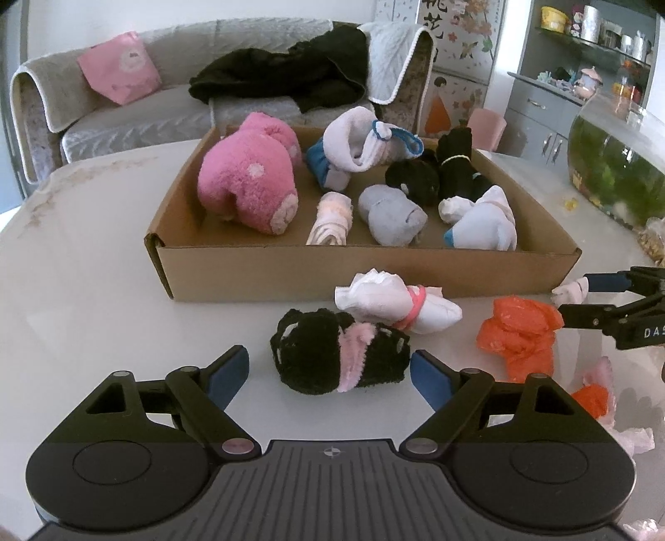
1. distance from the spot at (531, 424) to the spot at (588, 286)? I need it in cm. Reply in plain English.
The spot at (531, 424) and the spot at (588, 286) are 26.0 cm apart.
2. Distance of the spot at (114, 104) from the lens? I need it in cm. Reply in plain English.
From where the picture was taken, the spot at (114, 104) is about 89.8 cm away.
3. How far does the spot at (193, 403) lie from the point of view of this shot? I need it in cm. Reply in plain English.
The estimated depth of the spot at (193, 403) from the camera is 7.6 cm.
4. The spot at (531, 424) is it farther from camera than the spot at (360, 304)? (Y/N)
N
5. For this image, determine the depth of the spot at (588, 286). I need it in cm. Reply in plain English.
From where the picture was taken, the spot at (588, 286) is about 22.6 cm away.
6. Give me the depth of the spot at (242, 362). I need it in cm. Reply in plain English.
The camera is separated from the spot at (242, 362) by 12.8 cm.
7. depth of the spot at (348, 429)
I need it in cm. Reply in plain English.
Looking through the camera, the spot at (348, 429) is about 14.7 cm away.
